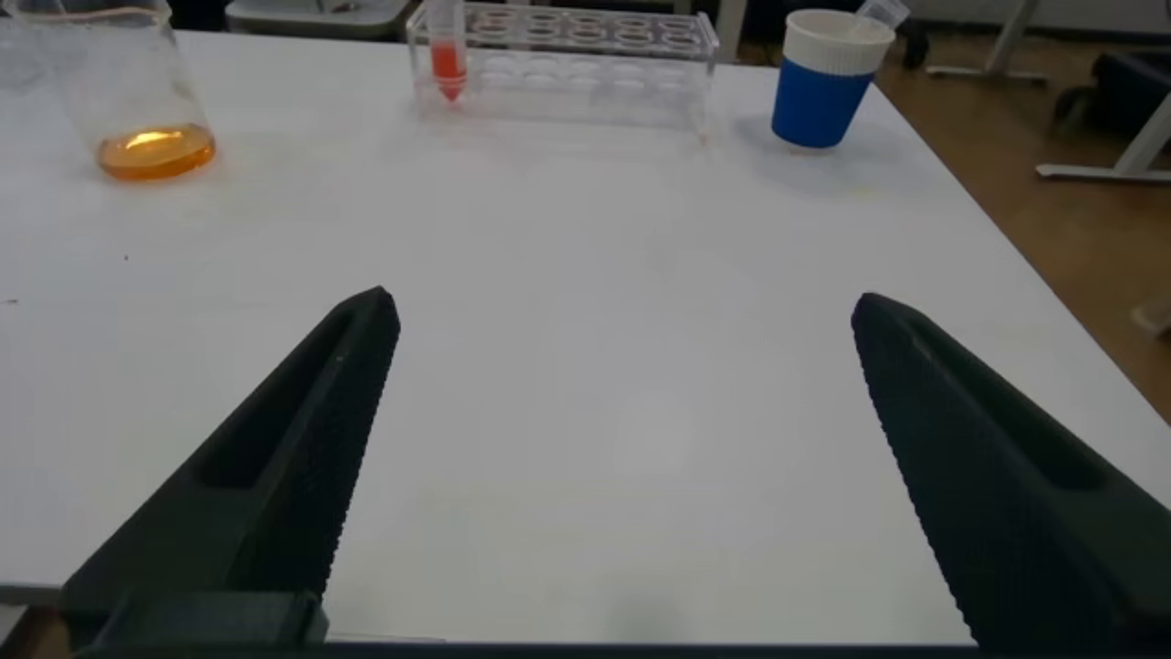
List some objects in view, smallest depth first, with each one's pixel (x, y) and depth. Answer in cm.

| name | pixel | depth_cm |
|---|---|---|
| glass beaker with orange liquid | [118, 68] | 36.2 |
| blue and white paper cup | [831, 59] | 42.5 |
| test tube with red liquid | [443, 70] | 48.2 |
| clear test tube rack | [522, 61] | 52.1 |

